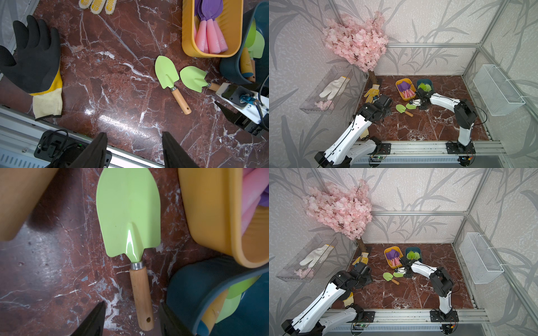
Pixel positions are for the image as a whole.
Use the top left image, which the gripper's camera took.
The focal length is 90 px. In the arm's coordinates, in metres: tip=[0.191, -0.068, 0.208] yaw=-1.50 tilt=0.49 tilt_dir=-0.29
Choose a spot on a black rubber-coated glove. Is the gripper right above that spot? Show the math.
Black rubber-coated glove: at (32, 55)
Where the gripper would land: (122, 99)
Error right in the image ≈ -0.217 m
Error up in the image ≈ 0.114 m
Image right, in the arm's axes = (cos(yaw), sin(yaw)) = (cos(-1.50), sin(-1.50)) = (0.071, -0.997)
Image up, in the arm's axes = (-sin(yaw), cos(yaw)) = (0.997, 0.071)
Move = error right × image right + error up × image up = -0.217 × (0.071, -0.997) + 0.114 × (0.997, 0.071) = (0.098, 0.224) m
New position = tip + move = (0.191, -0.068) + (0.098, 0.224) = (0.289, 0.156) m
Distance to move = √(0.098² + 0.224²) = 0.244 m
Lined up (within 0.02 m)? 0.244 ≥ 0.02, so no
